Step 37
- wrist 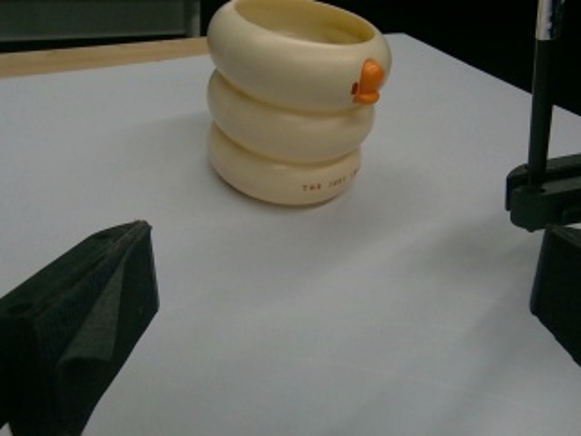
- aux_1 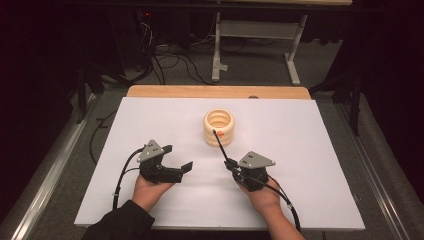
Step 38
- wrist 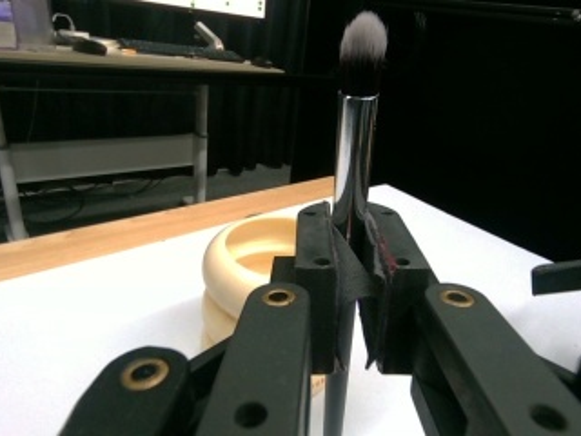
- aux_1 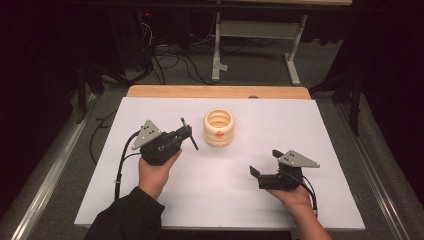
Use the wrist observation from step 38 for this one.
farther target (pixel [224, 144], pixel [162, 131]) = pixel [224, 144]
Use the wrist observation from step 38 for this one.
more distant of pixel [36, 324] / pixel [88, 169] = pixel [88, 169]
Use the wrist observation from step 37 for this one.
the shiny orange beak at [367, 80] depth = 19.3 cm
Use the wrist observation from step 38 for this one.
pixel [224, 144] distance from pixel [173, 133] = 58.0 cm
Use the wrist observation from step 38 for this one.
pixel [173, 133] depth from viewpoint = 173.5 cm
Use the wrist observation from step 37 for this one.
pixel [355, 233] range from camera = 24.0 cm
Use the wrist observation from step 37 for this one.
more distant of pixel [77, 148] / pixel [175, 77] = pixel [175, 77]
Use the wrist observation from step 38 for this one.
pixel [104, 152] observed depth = 159.1 cm
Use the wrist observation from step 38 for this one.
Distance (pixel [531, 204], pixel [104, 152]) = 153.3 cm
